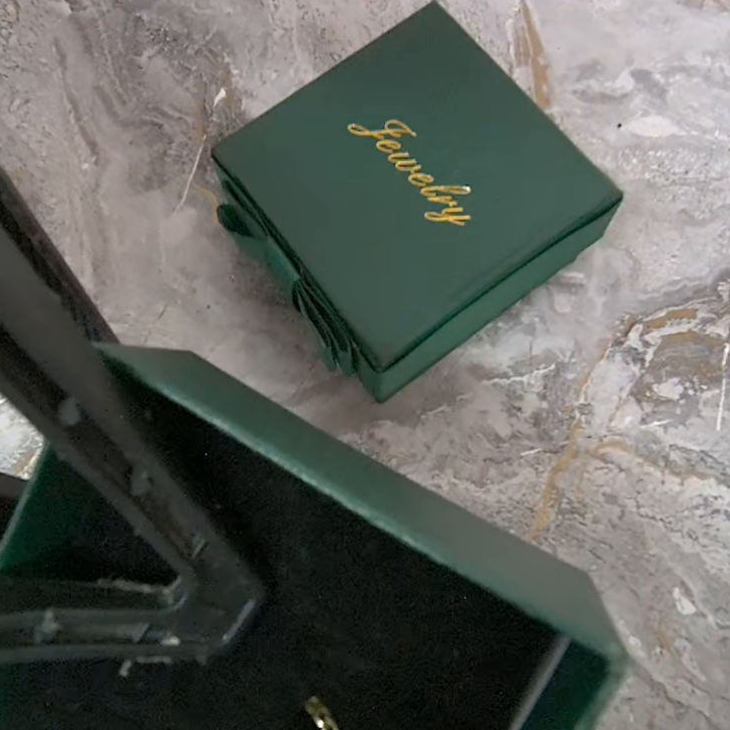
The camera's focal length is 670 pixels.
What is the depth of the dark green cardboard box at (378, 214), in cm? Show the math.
Real span ≈ 9.0 cm
Edges: (283, 286), (531, 100)
Span in the image = √((531 − 283)² + (286 − 100)²) = 310 px
Depth = focal length × real span ÷ span in the image = 670 × 9.0 ÷ 310 = 19.5 cm
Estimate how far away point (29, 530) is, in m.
0.104
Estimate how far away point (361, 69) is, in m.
0.203
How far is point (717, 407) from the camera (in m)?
0.205
